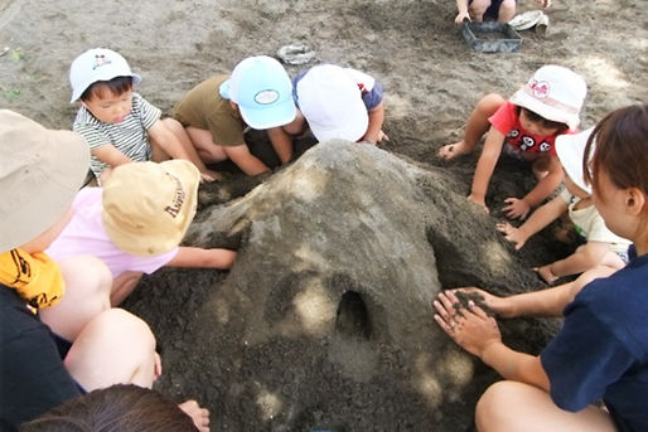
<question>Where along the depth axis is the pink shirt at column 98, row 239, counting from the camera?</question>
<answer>214.4 cm.</answer>
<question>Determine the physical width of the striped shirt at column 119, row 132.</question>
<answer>24.9 cm.</answer>
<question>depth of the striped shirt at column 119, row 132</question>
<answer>280.5 cm.</answer>
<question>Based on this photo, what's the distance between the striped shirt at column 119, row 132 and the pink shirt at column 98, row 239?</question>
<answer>74.5 cm.</answer>
